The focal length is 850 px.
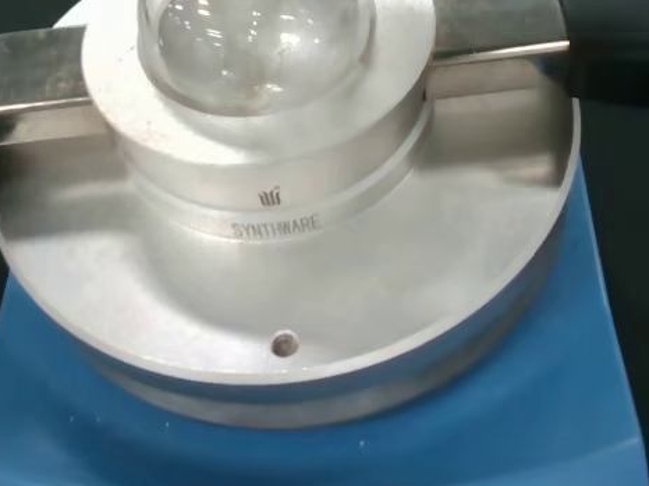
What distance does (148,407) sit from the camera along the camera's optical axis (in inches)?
8.10

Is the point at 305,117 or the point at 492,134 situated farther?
the point at 492,134

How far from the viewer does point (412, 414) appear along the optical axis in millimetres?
199

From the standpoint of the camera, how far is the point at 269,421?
0.191m

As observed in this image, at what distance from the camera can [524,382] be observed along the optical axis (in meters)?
0.201

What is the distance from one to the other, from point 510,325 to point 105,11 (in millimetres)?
118

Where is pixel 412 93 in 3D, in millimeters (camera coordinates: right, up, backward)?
(18, 31, -176)

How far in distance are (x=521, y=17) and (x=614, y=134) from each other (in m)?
0.141

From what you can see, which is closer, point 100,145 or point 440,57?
point 440,57

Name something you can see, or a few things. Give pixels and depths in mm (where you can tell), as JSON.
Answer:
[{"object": "clear bulb", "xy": [255, 16]}, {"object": "flat metal bar", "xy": [490, 13], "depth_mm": 186}]

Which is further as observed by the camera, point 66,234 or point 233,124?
point 66,234

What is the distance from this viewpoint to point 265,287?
0.598 ft

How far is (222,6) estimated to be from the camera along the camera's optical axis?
169mm

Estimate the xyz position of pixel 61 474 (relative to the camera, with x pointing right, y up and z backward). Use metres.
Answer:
(-0.061, -0.054, -0.197)

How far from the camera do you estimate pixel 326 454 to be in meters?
0.195

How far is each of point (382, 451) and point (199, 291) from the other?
0.056m

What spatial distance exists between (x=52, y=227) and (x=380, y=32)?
0.284ft

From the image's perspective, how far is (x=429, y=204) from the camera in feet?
0.622
